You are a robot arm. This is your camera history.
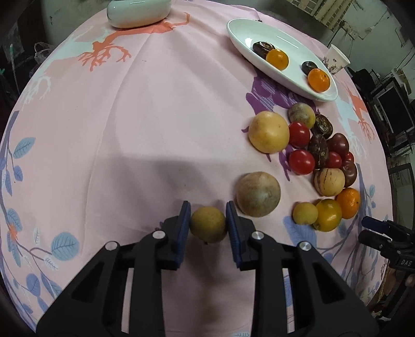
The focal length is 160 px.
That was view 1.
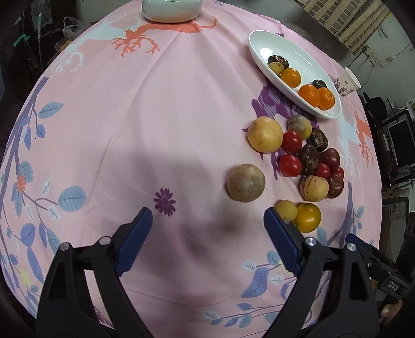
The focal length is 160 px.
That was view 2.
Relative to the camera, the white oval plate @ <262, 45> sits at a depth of 10.4 in.
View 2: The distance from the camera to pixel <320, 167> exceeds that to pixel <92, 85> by 1.3 in.
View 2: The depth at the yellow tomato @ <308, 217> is 6.1 in.
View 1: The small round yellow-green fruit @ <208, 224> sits 4.0 in from the camera.
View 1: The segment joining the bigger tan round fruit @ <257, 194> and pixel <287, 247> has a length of 2.2 in.
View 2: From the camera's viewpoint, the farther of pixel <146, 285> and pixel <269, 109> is pixel <269, 109>.
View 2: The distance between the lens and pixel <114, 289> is 1.5 in.
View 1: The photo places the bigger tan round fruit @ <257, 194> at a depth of 4.8 in.
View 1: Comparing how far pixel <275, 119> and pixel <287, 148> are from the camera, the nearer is pixel <275, 119>.
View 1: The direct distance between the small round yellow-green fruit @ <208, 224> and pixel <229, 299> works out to 3.5 in.
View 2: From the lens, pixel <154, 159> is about 6.3 in away.
